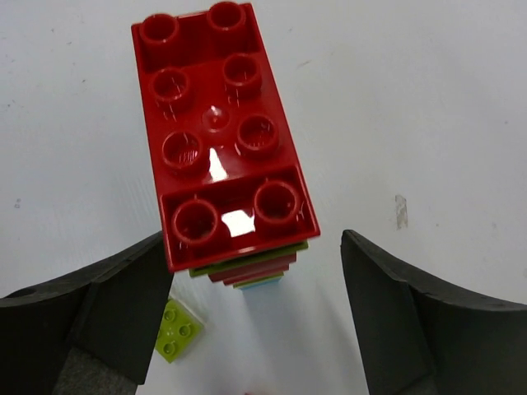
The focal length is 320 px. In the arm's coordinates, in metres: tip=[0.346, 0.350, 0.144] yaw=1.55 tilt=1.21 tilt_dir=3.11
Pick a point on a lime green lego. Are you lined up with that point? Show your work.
Lime green lego: at (179, 328)
Spot straight below the gripper: (258, 236)
Error right in the picture ≈ -0.058 m
Error up in the picture ≈ -0.046 m
Picture right, in the arm's axes = (cos(yaw), sin(yaw)) = (cos(1.55), sin(1.55)) = (0.021, 1.000)
Picture up, in the arm's axes = (-sin(yaw), cos(yaw)) = (-1.000, 0.021)
Move = error right * picture right + error up * picture up = -0.058 * (0.021, 1.000) + (-0.046) * (-1.000, 0.021) = (0.045, -0.059) m
Target = tip + move = (0.346, 0.350) + (0.045, -0.059) = (0.391, 0.291) m
Distance to move = sqrt(0.045^2 + (-0.059)^2) = 0.074 m
Lined up (within 0.02 m)? 0.074 >= 0.02, so no
